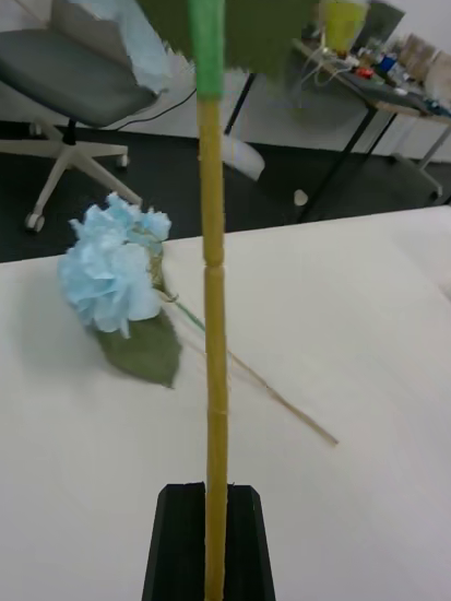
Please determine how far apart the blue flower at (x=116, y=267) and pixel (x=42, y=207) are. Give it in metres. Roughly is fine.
Around 1.3 meters, point to point.

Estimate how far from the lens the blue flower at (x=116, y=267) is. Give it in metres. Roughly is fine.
The depth is 0.3 meters.

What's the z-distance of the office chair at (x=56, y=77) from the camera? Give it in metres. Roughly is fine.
1.2 meters from the camera.

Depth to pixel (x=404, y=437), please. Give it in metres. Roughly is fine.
About 0.4 meters.

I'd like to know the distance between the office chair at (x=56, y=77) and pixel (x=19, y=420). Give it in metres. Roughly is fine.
They're about 1.3 meters apart.

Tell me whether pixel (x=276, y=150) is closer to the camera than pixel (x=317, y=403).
no

